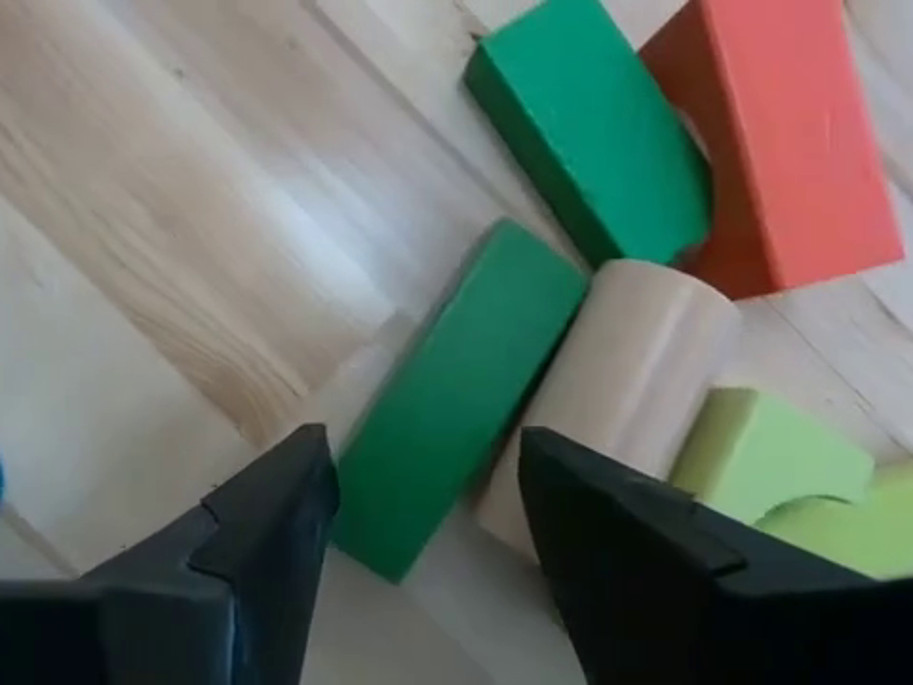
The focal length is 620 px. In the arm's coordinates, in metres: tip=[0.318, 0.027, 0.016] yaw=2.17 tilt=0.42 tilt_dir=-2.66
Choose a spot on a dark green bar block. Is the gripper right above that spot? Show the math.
Dark green bar block: at (455, 402)
Where the gripper would land: (435, 444)
Gap right in the picture ≈ 0.003 m
Gap up in the picture ≈ 0.008 m
Picture right, in the arm's axes = (cos(yaw), sin(yaw)) = (cos(2.17), sin(2.17)) = (-0.564, 0.826)
Picture up, in the arm's axes = (-sin(yaw), cos(yaw)) = (-0.826, -0.564)
Move = gap right * picture right + gap up * picture up = 0.003 * (-0.564, 0.826) + 0.008 * (-0.826, -0.564) = (-0.008, -0.002) m
New position = tip + move = (0.318, 0.027) + (-0.008, -0.002) = (0.310, 0.025) m
Distance to move = sqrt((-0.008)^2 + (-0.002)^2) = 0.008 m
Lined up (within 0.02 m)? 0.008 < 0.02, so yes
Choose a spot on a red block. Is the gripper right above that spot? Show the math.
Red block: at (769, 134)
Where the gripper would land: (435, 444)
Gap right in the picture ≈ 0.058 m
Gap up in the picture ≈ 0.057 m
Picture right, in the arm's axes = (cos(yaw), sin(yaw)) = (cos(2.17), sin(2.17)) = (-0.564, 0.826)
Picture up, in the arm's axes = (-sin(yaw), cos(yaw)) = (-0.826, -0.564)
Move = gap right * picture right + gap up * picture up = 0.058 * (-0.564, 0.826) + 0.057 * (-0.826, -0.564) = (-0.080, 0.016) m
New position = tip + move = (0.318, 0.027) + (-0.080, 0.016) = (0.238, 0.043) m
Distance to move = sqrt((-0.080)^2 + 0.016^2) = 0.082 m
Lined up (within 0.02 m)? 0.082 >= 0.02, so no
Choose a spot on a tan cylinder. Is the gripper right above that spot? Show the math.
Tan cylinder: at (626, 389)
Where the gripper would land: (435, 444)
Gap right in the picture ≈ 0.033 m
Gap up in the picture ≈ 0.010 m
Picture right, in the arm's axes = (cos(yaw), sin(yaw)) = (cos(2.17), sin(2.17)) = (-0.564, 0.826)
Picture up, in the arm's axes = (-sin(yaw), cos(yaw)) = (-0.826, -0.564)
Move = gap right * picture right + gap up * picture up = 0.033 * (-0.564, 0.826) + 0.010 * (-0.826, -0.564) = (-0.027, 0.022) m
New position = tip + move = (0.318, 0.027) + (-0.027, 0.022) = (0.291, 0.049) m
Distance to move = sqrt((-0.027)^2 + 0.022^2) = 0.035 m
Lined up (within 0.02 m)? 0.035 >= 0.02, so no
